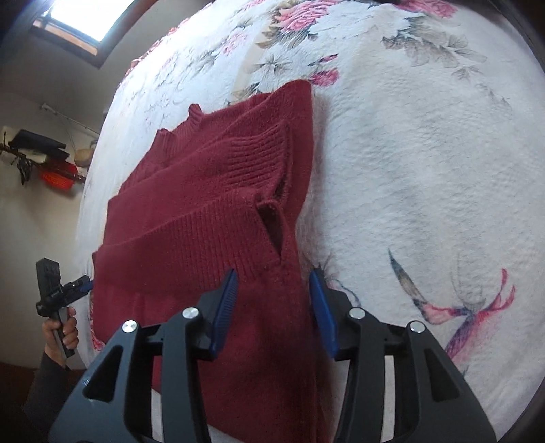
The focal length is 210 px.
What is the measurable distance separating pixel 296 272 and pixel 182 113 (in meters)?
0.363

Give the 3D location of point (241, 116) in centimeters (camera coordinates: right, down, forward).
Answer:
(-3.4, -10.8, 18.9)

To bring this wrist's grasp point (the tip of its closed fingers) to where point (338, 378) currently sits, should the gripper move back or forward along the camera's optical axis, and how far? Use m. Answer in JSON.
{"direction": "back", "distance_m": 0.022}

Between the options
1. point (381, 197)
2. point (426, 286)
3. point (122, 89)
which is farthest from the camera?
point (122, 89)

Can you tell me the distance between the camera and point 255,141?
0.165 m

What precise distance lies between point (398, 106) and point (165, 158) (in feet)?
1.036

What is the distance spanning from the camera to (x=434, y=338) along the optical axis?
0.176 ft

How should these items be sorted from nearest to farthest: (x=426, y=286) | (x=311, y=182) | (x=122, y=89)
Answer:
(x=426, y=286) < (x=311, y=182) < (x=122, y=89)

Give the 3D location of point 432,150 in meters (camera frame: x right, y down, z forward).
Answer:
(0.108, -0.050, 0.107)

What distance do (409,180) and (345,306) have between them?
0.297 ft

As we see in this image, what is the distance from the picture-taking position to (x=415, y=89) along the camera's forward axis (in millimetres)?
117

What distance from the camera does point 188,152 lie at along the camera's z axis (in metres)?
0.252

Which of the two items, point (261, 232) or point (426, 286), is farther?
point (261, 232)

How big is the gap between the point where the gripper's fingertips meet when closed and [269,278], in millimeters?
6

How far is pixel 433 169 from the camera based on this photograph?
10.5 centimetres

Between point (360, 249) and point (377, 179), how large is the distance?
4.8 cm

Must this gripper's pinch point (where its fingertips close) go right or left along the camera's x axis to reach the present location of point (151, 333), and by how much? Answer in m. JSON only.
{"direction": "left", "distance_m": 0.052}

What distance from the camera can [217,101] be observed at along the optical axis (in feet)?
0.882

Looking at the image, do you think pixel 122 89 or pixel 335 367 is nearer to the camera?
pixel 335 367

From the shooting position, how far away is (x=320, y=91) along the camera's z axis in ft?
0.542

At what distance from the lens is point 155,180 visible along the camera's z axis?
10.08 inches

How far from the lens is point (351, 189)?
133 millimetres

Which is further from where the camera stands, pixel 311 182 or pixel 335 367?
pixel 311 182

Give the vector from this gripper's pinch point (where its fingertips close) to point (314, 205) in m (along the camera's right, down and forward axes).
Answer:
(0.026, -0.049, 0.017)

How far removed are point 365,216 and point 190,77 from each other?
48.6 centimetres

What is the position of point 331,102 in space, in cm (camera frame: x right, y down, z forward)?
(4.9, -10.5, 15.5)

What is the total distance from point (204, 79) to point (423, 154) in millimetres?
396
